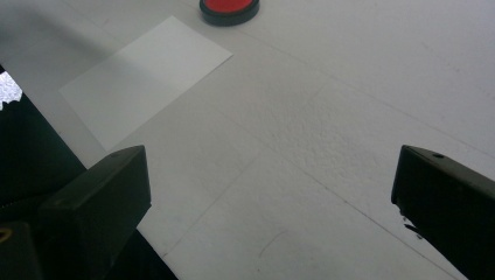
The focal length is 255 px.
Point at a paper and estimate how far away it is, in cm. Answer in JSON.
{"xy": [146, 80], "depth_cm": 25.0}
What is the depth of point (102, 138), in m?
0.219
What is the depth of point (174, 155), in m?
0.203
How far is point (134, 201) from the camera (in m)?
0.073
